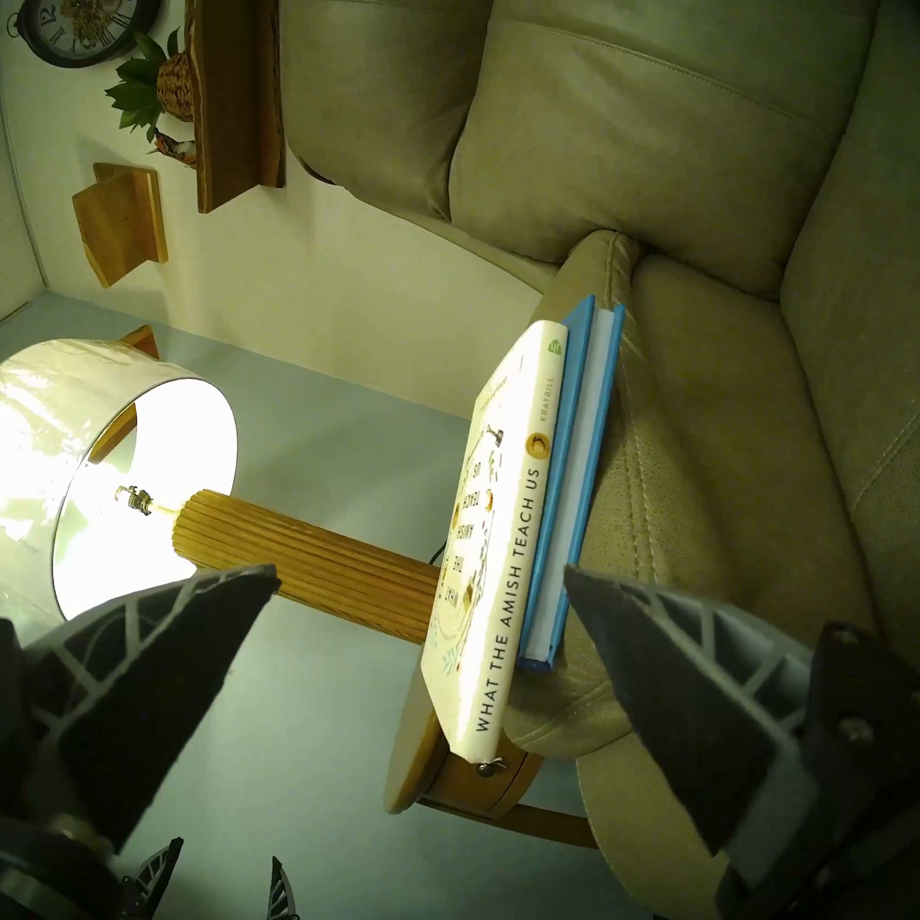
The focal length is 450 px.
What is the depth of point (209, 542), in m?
0.663
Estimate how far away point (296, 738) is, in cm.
83.0
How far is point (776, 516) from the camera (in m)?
0.197
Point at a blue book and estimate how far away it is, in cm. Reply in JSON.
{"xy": [580, 413], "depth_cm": 18.5}
